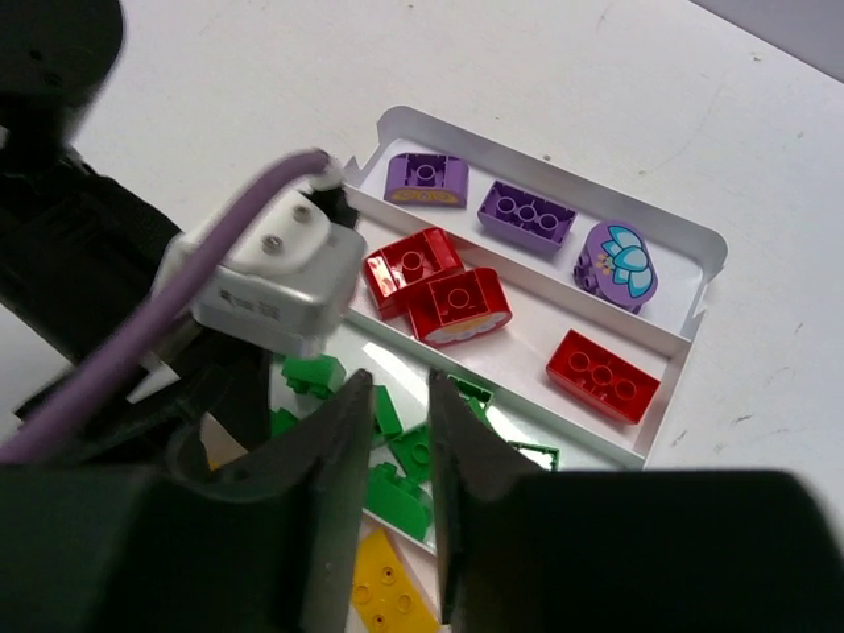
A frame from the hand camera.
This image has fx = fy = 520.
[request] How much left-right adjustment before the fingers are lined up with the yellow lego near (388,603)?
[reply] 11 mm to the left to line up with the yellow lego near (388,603).
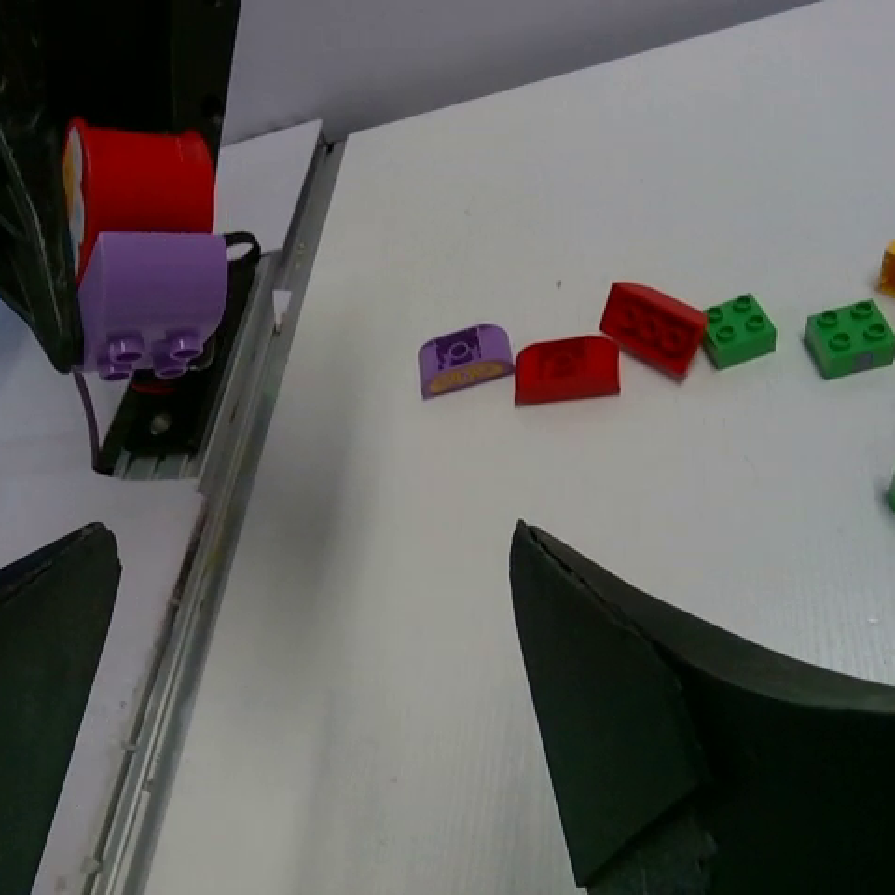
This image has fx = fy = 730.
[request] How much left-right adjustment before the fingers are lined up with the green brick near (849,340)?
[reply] 264 mm to the right to line up with the green brick near (849,340).
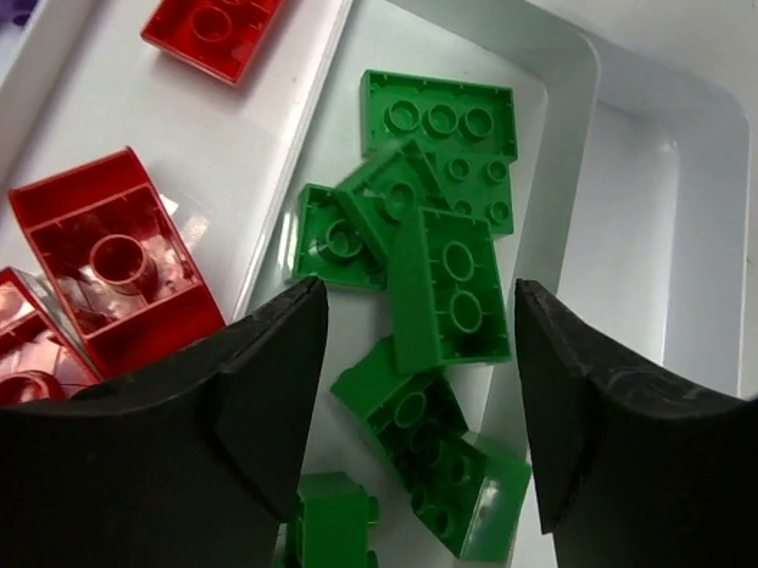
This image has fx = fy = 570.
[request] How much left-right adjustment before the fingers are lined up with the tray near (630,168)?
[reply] 99 mm to the right to line up with the tray near (630,168).
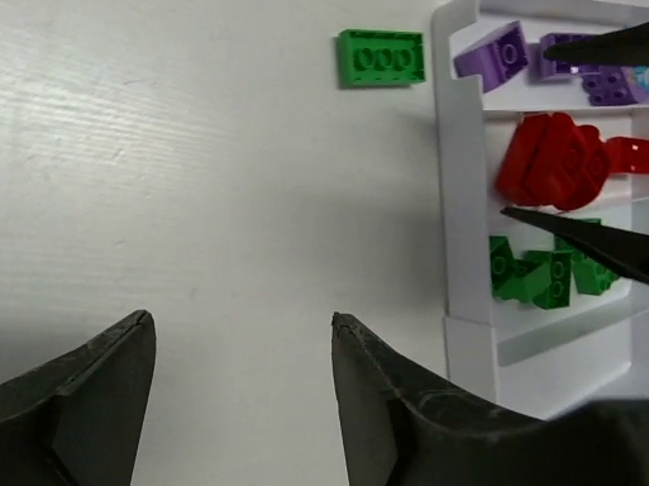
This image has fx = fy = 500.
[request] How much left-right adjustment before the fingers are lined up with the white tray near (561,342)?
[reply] 252 mm to the right to line up with the white tray near (561,342).
